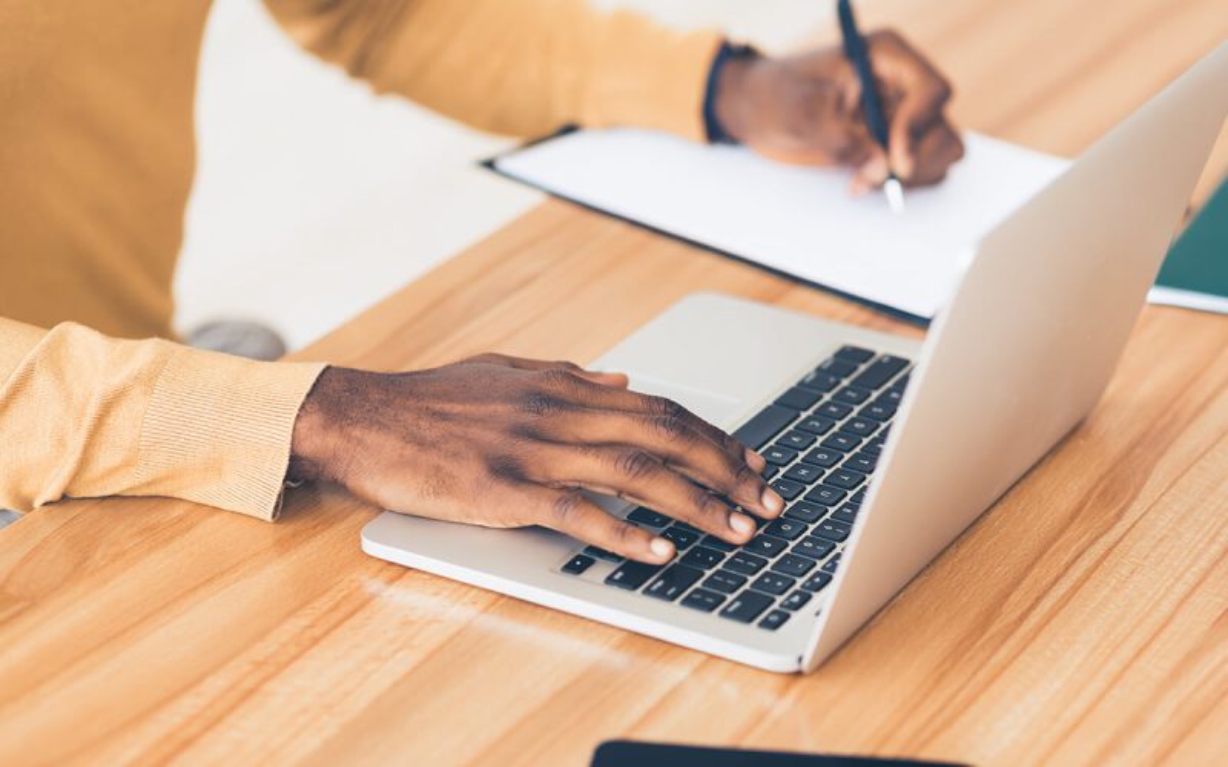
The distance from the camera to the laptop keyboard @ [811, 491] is 0.982 metres.
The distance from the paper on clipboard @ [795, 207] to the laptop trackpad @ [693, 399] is 0.210 metres.
